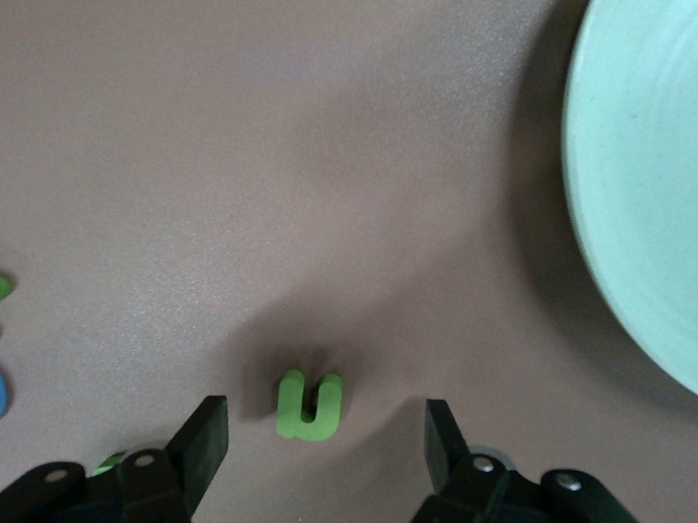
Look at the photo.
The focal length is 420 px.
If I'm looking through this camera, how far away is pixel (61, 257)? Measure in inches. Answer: about 6.2 in
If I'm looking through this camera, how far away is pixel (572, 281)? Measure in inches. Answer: about 6.1 in
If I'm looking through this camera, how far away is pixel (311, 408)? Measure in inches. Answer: about 6.4 in
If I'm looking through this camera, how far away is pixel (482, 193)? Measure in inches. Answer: about 5.9 in
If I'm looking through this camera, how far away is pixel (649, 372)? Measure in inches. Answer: about 6.3 in
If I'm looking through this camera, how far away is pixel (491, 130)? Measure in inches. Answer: about 5.8 in
